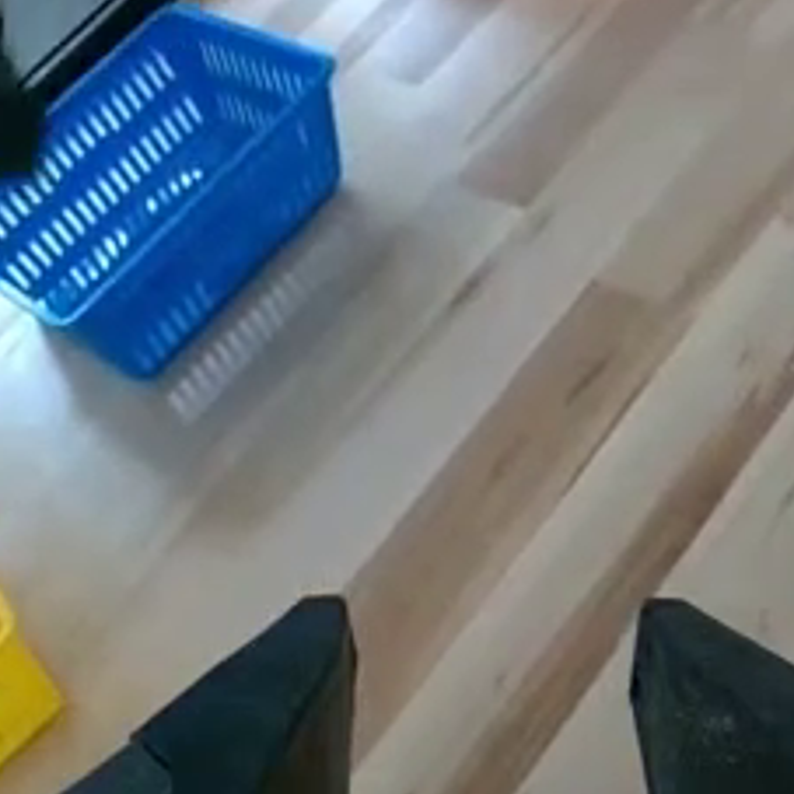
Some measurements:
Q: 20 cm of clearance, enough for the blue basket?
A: Yes
